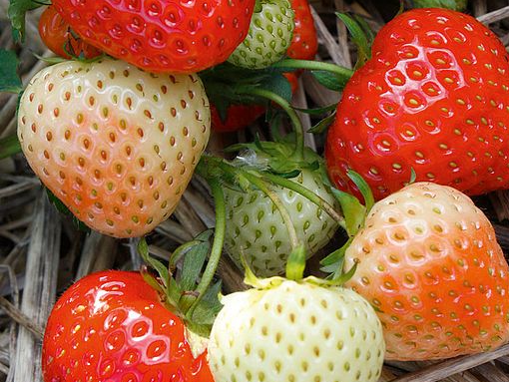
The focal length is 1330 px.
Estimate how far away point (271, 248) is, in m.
0.24
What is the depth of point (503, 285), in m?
0.23
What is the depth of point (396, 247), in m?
0.22
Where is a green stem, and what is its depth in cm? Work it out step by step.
Position in the image: (216, 240)
Edges: (190, 314), (218, 180)
Size in pixels = sqrt((218 - 190)**2 + (314 - 180)**2) = 137 px
Real size ~ 2.4 cm
Distance = focal length * real size / size in pixels = 1330 * 2.4 / 137 = 23.3 cm
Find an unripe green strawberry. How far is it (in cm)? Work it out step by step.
Position in the image: (114, 140)
Edges: (20, 106), (192, 170)
Size in pixels = sqrt((192 - 20)**2 + (170 - 106)**2) = 184 px
Real size ~ 3.1 cm
Distance = focal length * real size / size in pixels = 1330 * 3.1 / 184 = 22.4 cm
